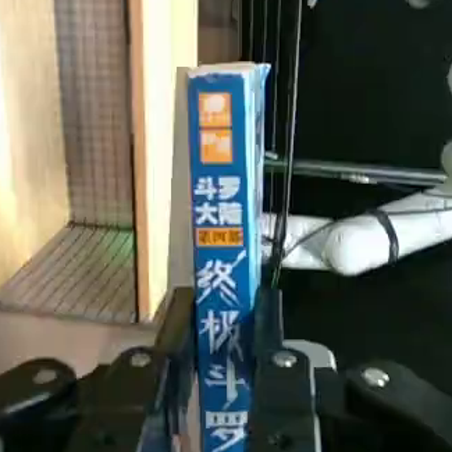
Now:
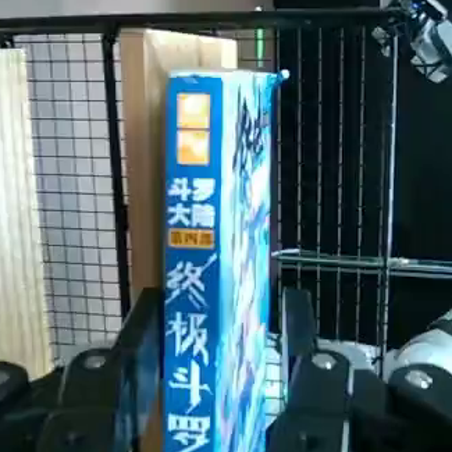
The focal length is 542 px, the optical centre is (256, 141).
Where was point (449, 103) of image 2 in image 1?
[398, 26]
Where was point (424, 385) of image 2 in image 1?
on the gripper
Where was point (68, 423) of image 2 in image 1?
on the gripper
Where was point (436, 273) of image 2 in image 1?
[378, 177]
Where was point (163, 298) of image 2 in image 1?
on the gripper
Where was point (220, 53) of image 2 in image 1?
out of view
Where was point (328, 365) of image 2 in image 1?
on the gripper
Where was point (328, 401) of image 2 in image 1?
on the gripper
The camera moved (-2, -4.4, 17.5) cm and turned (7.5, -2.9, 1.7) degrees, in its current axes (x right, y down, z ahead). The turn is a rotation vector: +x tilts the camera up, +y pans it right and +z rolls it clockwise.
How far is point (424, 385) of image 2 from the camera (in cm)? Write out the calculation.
Same point in image 1: it moves with the camera, so can't triangulate
Depth ≈ 9.8 cm
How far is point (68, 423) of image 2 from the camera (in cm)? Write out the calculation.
Same point in image 1: it moves with the camera, so can't triangulate
Depth ≈ 8.2 cm
